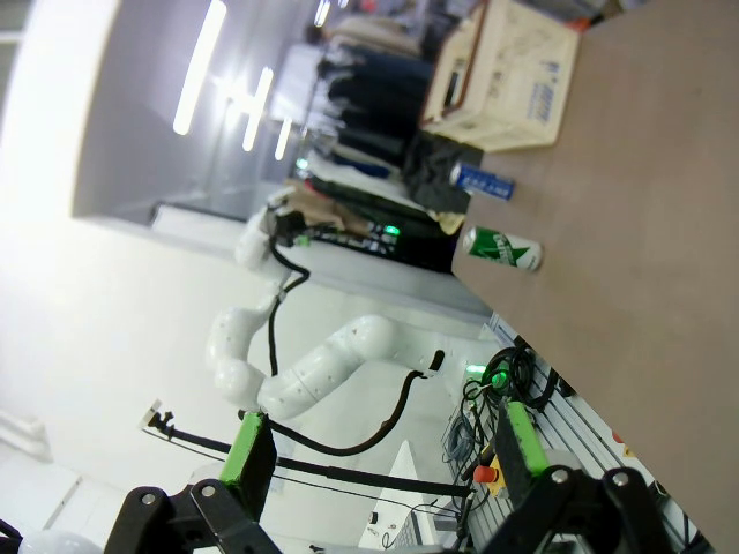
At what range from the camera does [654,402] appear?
0.371 meters

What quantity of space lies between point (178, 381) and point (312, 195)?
985 millimetres

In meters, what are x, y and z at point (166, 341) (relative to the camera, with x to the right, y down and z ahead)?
(-0.856, 0.234, 1.635)

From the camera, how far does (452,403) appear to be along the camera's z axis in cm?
173.2

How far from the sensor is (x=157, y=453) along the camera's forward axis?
178.6 centimetres

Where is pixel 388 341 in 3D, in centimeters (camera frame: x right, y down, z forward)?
(4.2, 12.2, 92.7)

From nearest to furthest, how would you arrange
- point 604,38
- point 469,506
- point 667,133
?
1. point 667,133
2. point 604,38
3. point 469,506

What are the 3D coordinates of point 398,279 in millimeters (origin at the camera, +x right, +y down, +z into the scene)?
(129, -26, 1848)

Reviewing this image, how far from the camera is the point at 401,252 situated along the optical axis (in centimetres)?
185.4

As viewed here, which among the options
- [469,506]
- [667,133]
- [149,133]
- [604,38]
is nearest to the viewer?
[667,133]

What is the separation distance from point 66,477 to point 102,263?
1.446 meters

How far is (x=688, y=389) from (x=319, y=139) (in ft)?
4.920

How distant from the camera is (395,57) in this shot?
4.808 ft

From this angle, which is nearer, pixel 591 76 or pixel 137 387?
pixel 591 76

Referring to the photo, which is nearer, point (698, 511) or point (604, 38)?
point (698, 511)

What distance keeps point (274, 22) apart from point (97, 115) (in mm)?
1441

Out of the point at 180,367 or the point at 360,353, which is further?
the point at 180,367

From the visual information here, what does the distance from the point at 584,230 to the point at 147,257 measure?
156.0 centimetres

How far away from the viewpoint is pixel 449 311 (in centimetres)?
175.0

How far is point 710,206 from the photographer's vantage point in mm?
339

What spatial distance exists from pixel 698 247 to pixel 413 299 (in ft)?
4.776

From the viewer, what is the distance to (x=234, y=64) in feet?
7.915

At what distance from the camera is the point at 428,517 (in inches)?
34.49
